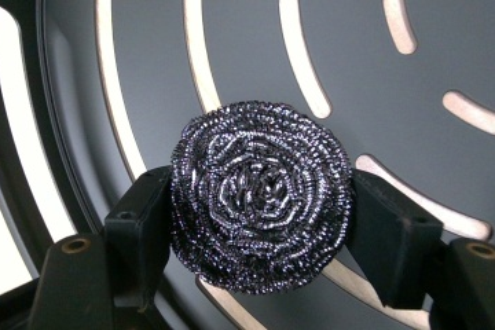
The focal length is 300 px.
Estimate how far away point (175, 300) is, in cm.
12.9
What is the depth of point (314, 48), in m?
0.121
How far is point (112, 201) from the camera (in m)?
0.131
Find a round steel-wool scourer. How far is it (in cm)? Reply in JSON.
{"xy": [261, 175], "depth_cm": 7.2}
